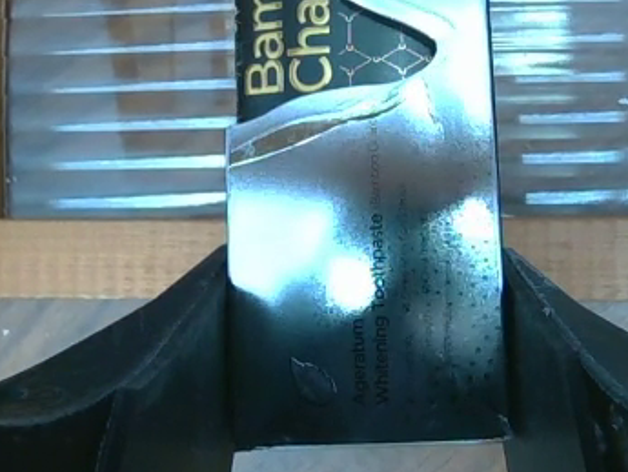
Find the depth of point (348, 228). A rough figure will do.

Roughly 5 in

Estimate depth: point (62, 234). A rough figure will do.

Roughly 7 in

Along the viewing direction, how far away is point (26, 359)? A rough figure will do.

Roughly 8 in

